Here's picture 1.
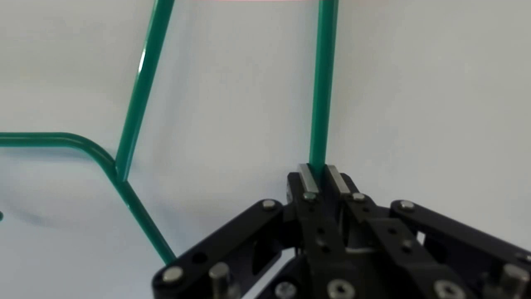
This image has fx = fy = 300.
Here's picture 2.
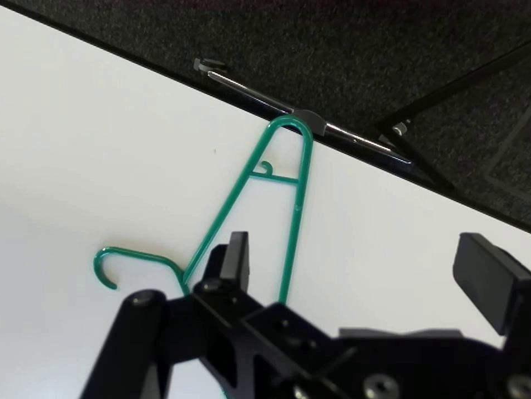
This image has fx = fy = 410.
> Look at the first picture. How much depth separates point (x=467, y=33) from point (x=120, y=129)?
approx. 1.3 in
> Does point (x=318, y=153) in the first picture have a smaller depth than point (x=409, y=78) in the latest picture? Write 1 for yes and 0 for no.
1
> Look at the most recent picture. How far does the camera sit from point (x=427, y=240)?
approx. 15.1 in
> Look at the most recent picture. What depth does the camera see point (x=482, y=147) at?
approx. 41.4 in
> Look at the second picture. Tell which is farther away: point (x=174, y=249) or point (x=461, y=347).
point (x=174, y=249)
